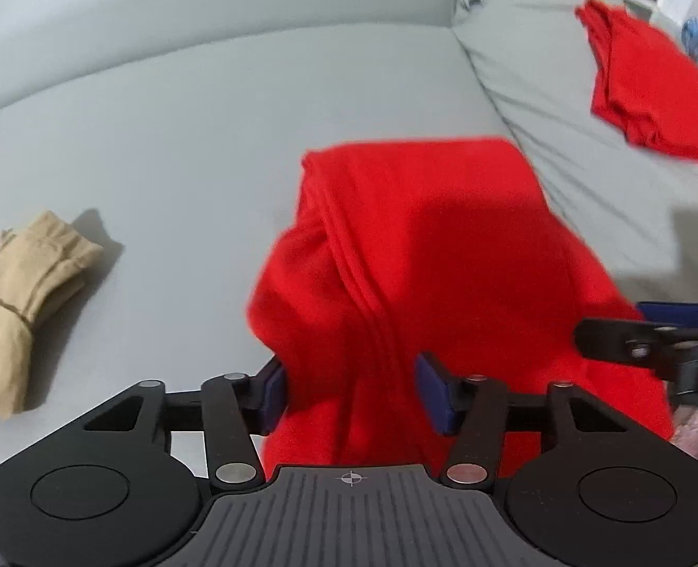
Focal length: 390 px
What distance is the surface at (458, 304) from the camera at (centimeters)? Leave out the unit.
16.5

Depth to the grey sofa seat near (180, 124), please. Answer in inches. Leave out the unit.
13.1

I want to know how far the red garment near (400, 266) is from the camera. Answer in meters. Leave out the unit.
0.171

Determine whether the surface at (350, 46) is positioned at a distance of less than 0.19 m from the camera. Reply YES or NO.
NO

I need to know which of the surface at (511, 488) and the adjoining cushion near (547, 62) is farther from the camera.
adjoining cushion near (547, 62)

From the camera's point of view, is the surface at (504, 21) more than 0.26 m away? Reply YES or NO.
YES

